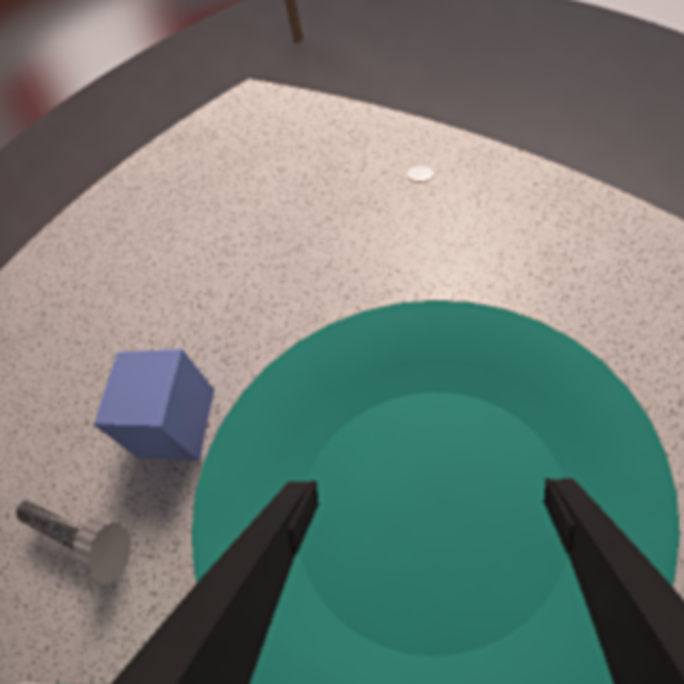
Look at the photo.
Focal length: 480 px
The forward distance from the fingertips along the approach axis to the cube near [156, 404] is 9 cm.
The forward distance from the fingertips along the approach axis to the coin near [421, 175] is 28 cm.
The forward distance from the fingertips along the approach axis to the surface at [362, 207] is 26 cm.
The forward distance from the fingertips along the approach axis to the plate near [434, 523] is 8 cm.
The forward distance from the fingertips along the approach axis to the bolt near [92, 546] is 4 cm.
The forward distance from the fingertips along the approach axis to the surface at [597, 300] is 19 cm.
